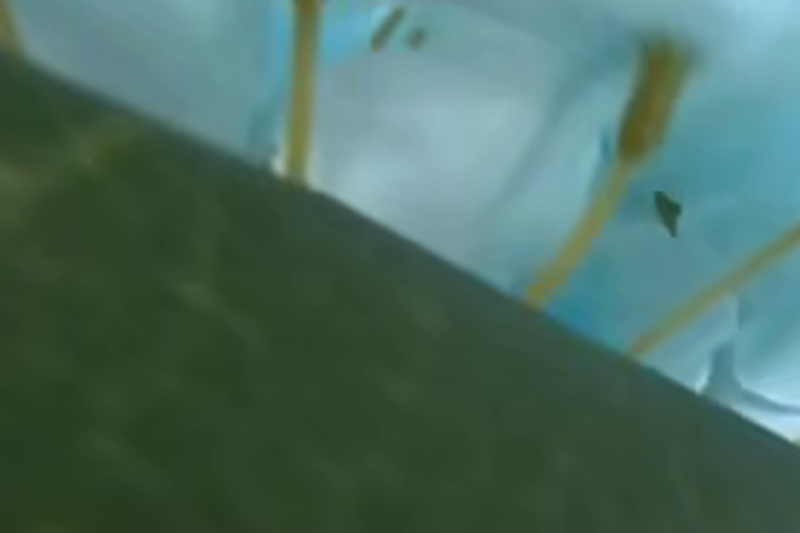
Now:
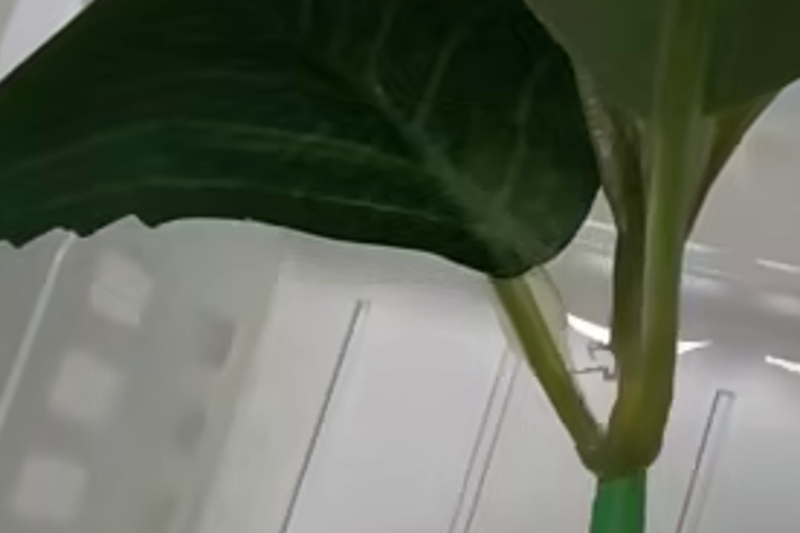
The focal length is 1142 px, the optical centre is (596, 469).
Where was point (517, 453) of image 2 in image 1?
out of view
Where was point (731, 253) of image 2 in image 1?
out of view
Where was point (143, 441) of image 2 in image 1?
out of view
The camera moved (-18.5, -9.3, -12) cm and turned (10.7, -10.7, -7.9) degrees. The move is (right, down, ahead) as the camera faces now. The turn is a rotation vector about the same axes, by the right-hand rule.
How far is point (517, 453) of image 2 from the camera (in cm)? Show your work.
Same point in image 1: out of view, so can't triangulate
Depth by eye: about 31.9 cm
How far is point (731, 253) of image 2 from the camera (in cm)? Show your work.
Same point in image 1: out of view, so can't triangulate
Depth by eye: about 31.9 cm
